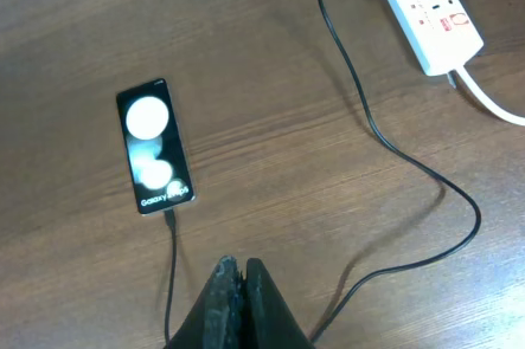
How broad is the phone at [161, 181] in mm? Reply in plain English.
To fit around the phone at [161, 181], the fingers should spread 69 mm.
